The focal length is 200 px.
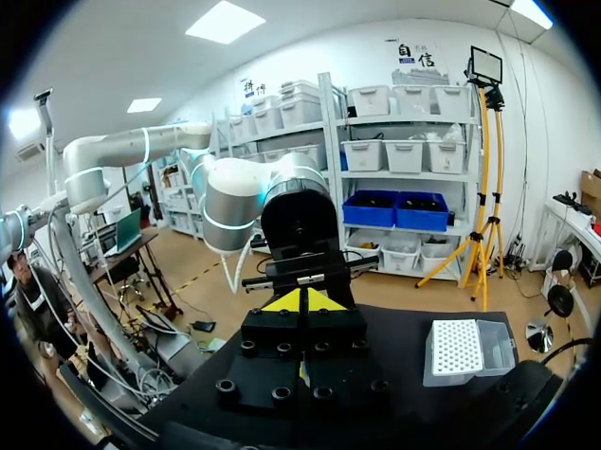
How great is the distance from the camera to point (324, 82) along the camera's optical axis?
4.220 ft

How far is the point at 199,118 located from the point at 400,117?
10.546 feet

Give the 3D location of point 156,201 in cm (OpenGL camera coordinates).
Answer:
(-390.7, 60.6, -439.0)

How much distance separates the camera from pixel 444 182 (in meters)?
1.54

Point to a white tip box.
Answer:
(462,350)

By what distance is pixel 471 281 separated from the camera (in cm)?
126.6

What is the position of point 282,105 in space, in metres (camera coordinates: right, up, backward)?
(-0.160, 1.044, -1.528)

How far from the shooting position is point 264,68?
1985 millimetres

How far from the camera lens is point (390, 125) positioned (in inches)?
61.46

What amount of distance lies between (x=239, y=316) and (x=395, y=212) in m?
1.49

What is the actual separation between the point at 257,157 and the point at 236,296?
1383 mm

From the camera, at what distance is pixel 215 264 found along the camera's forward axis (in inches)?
91.03

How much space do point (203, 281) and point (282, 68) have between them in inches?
104.99

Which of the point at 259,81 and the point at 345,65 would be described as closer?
the point at 345,65

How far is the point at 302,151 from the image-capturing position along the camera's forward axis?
5.385ft

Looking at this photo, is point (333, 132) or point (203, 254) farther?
point (203, 254)

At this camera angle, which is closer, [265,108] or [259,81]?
[265,108]

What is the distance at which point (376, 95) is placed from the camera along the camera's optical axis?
3.728 feet
